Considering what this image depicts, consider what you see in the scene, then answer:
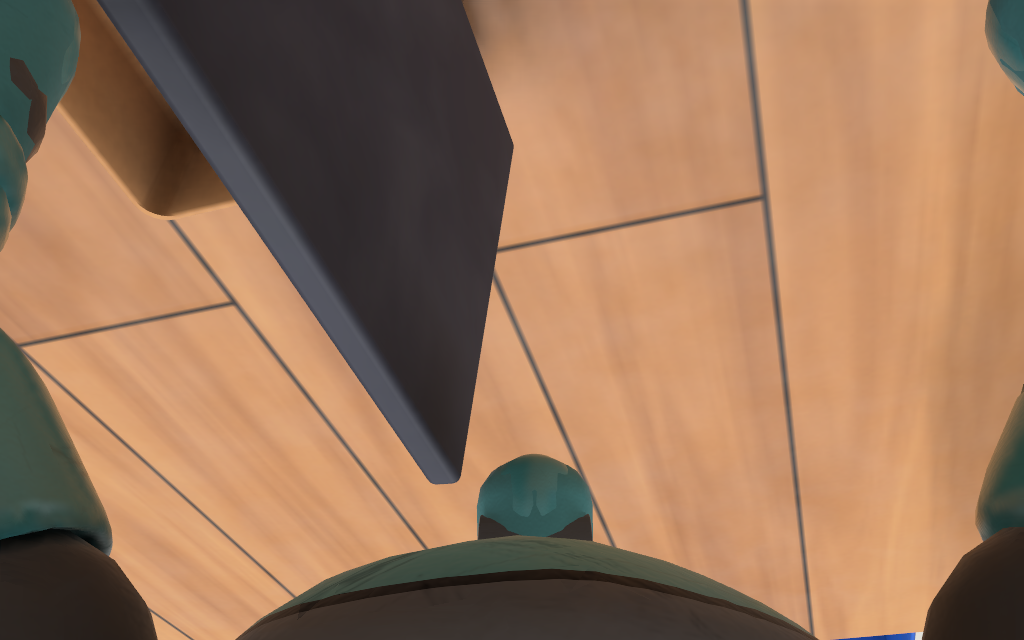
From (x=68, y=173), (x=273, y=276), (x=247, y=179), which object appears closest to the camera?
(x=247, y=179)

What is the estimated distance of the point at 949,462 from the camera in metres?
0.50

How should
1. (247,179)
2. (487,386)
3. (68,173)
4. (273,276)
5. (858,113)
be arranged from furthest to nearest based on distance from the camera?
(487,386) > (273,276) > (68,173) > (858,113) > (247,179)

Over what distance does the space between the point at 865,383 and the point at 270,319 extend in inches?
11.58

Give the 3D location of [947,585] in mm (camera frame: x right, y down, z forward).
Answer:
(31, 19, 64)

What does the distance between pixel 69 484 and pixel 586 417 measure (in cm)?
41.6

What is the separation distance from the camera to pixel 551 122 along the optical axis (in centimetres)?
33.1

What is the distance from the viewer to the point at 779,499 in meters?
0.53

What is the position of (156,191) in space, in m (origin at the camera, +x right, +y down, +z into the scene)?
(-0.123, -0.045, 0.308)

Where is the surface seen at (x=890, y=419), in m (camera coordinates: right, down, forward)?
(0.200, 0.052, 0.468)

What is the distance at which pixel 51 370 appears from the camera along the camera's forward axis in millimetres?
451

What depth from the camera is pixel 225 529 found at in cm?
57.5

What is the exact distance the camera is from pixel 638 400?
460 millimetres

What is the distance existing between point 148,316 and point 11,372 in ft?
1.23

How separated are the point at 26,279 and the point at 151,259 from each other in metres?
0.06

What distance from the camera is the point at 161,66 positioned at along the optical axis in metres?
0.12

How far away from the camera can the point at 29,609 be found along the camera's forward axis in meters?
0.06

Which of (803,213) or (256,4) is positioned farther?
(803,213)

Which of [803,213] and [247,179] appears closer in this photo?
[247,179]

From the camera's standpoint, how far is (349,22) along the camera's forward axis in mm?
169

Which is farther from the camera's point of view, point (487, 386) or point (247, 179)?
point (487, 386)

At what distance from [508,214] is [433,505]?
0.800 ft
